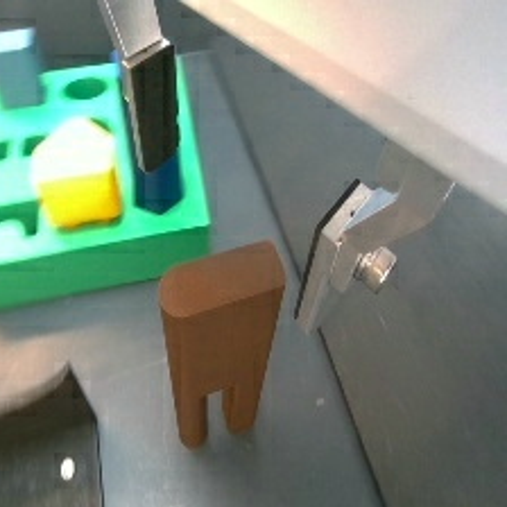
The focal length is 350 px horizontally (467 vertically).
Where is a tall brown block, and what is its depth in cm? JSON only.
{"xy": [220, 313], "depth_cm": 17.1}
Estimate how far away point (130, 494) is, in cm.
27.1
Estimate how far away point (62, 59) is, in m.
0.514
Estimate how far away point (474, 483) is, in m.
0.226
